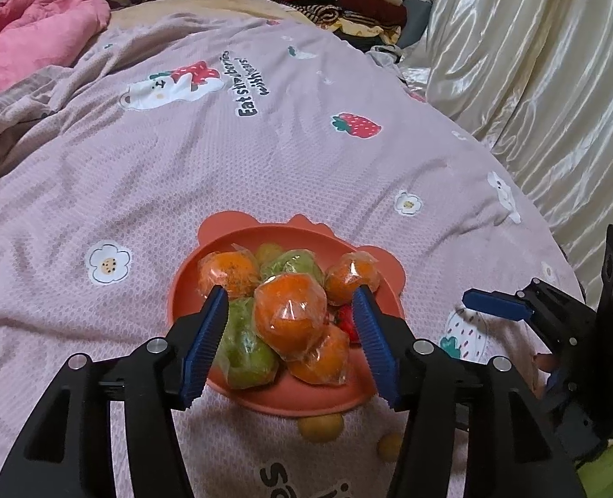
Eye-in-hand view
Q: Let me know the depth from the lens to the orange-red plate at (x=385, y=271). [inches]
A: Measured from the camera, the orange-red plate at (x=385, y=271) is 8.1 inches away.
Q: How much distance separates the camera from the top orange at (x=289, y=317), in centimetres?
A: The depth of the top orange at (x=289, y=317) is 12.1 centimetres.
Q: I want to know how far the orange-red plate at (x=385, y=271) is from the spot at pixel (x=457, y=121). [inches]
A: distance from the orange-red plate at (x=385, y=271) to the spot at pixel (x=457, y=121) is roughly 55.6 inches
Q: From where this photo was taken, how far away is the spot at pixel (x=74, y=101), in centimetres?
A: In camera coordinates, the spot at pixel (x=74, y=101) has a depth of 23.3 centimetres.
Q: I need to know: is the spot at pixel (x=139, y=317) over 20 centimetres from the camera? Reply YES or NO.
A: NO.
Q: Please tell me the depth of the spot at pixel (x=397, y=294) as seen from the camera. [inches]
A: Looking through the camera, the spot at pixel (x=397, y=294) is about 7.7 inches away.
